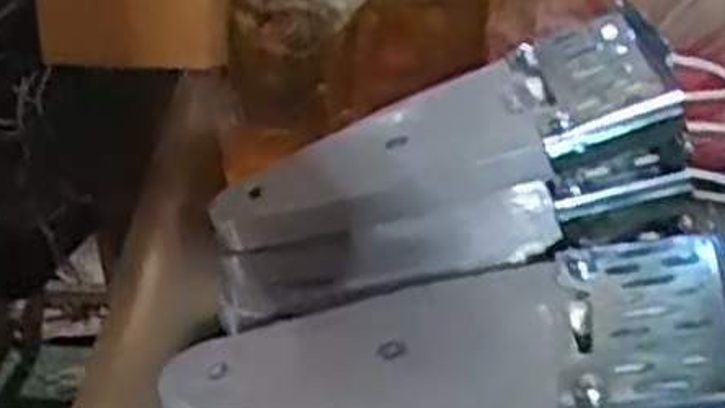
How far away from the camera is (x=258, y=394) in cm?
32.7

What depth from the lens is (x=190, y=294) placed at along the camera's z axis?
1.455ft

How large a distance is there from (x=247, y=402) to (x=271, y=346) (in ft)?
0.057

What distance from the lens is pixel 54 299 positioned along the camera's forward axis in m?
1.624

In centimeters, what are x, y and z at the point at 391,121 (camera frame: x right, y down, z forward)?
(1.0, -2.9, 41.2)

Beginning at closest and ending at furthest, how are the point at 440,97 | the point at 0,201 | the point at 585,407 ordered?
the point at 585,407 → the point at 440,97 → the point at 0,201

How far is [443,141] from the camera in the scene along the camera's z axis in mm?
398

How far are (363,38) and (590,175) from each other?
5.43 inches

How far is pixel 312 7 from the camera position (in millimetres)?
457

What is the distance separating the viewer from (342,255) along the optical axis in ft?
1.293

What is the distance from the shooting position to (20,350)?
64.08 inches

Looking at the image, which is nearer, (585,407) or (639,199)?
(585,407)

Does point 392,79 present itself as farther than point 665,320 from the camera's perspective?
Yes

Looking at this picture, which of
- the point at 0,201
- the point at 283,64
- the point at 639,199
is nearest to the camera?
the point at 639,199

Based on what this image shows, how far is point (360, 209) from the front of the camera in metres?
0.377

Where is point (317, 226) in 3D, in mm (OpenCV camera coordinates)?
(-15, 7, 381)

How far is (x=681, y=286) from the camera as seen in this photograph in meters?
0.312

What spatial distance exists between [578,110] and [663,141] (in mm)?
35

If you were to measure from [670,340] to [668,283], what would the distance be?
0.067 ft

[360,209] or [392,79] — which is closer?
[360,209]

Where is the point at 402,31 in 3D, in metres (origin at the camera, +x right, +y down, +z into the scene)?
(0.017, -0.073, 0.491)

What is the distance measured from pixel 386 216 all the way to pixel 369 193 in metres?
0.013

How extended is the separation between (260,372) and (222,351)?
17 millimetres
